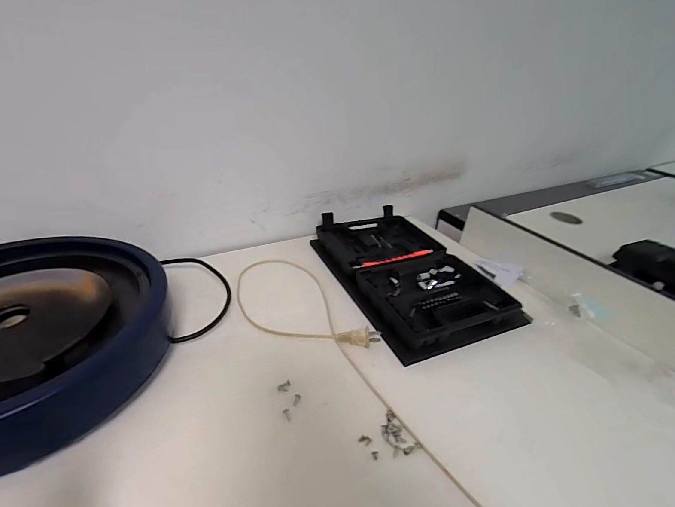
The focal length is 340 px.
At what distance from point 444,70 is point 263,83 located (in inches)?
25.39

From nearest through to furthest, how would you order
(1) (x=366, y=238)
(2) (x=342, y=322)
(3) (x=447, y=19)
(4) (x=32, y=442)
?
1. (4) (x=32, y=442)
2. (2) (x=342, y=322)
3. (1) (x=366, y=238)
4. (3) (x=447, y=19)

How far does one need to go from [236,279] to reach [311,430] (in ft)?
0.948

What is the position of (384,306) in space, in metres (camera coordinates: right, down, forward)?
(0.068, 0.076, 0.491)

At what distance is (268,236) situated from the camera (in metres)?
0.678

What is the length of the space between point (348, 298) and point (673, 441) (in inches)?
18.21

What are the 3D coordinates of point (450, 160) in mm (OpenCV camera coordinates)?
(294, -240, 891)

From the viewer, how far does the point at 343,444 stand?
352mm

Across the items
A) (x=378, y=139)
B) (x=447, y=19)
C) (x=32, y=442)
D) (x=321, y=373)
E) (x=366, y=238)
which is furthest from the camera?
(x=447, y=19)

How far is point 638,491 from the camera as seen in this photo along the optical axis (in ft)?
1.542

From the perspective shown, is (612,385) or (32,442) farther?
(612,385)

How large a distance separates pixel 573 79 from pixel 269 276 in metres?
0.881

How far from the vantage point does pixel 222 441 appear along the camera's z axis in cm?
33.7

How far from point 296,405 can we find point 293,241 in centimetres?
36.6

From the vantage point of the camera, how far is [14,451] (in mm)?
283

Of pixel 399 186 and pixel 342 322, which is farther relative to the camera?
pixel 399 186

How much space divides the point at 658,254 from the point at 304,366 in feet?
2.296

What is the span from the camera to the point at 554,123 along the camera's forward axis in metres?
0.915

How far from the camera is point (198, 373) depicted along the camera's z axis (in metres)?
0.390

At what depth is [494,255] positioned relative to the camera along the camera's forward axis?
71.2 cm

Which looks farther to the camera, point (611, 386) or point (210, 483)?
point (611, 386)

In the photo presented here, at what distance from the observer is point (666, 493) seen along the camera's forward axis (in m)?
0.454

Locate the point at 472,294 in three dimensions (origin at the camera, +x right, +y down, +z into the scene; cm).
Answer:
(23.4, 7.2, 59.5)
